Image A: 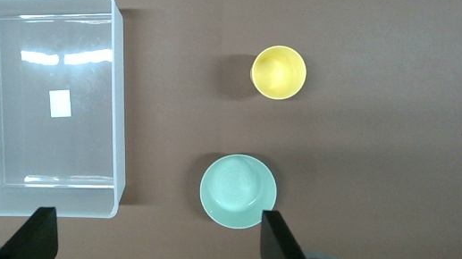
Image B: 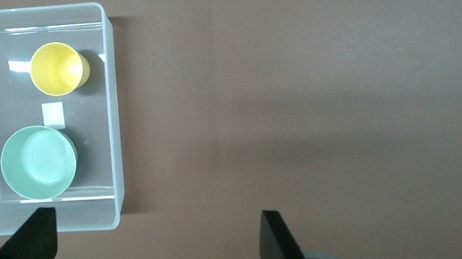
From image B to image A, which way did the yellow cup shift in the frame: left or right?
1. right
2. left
1. right
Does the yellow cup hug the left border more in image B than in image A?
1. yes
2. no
1. yes
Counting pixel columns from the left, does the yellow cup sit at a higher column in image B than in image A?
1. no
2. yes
1. no
